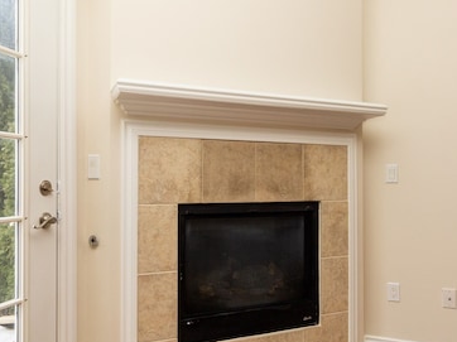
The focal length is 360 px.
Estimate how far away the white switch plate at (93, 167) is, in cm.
164.8
